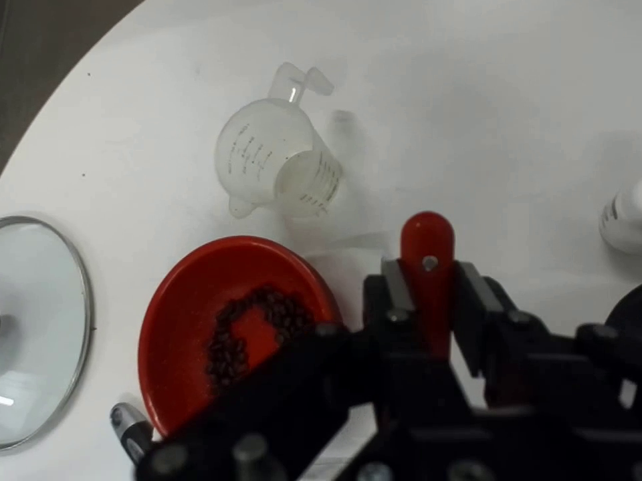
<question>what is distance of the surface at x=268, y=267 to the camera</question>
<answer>38.7 centimetres from the camera.</answer>
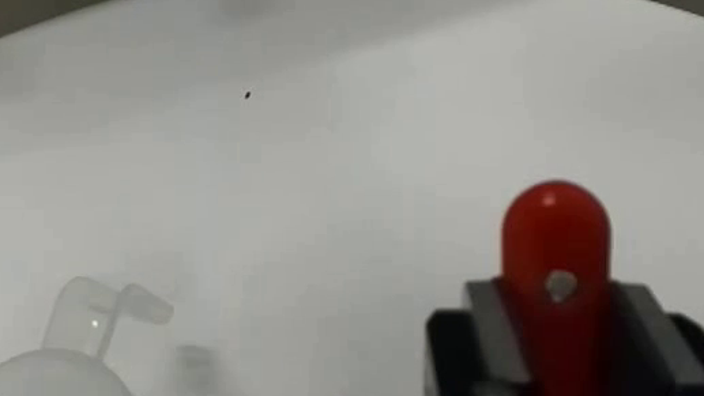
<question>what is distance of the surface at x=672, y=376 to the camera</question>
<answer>13.3 centimetres from the camera.</answer>
